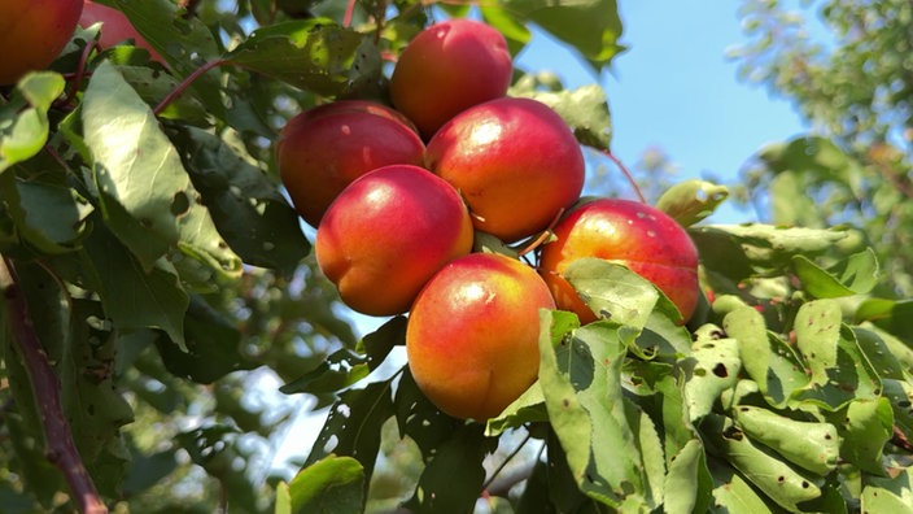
The camera sees the sunlit leaf at (x=691, y=200) at a depth of 49 centimeters.
The vector from the ripe apricot at (x=477, y=334) to the green leaf at (x=147, y=179) has a length of 11 centimeters.
From the camera's viewpoint, the farther of the green leaf at (x=147, y=179) and the fruit stem at (x=186, y=85) is the fruit stem.
